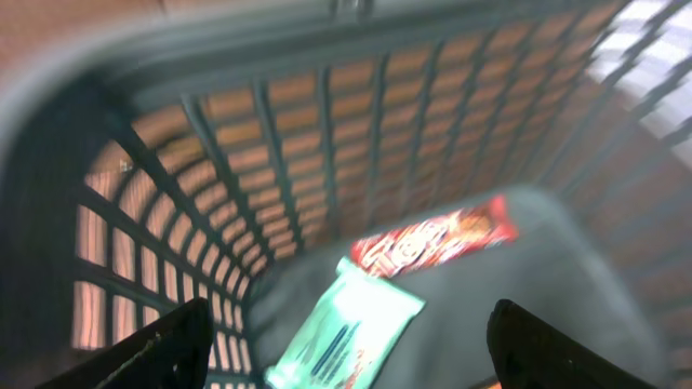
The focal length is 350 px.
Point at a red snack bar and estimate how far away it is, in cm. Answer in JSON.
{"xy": [418, 246], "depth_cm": 35.5}
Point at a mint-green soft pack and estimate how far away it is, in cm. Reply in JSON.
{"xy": [349, 333], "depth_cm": 32.4}
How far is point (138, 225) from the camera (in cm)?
18.8
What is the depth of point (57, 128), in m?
0.134
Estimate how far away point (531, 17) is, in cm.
21.1
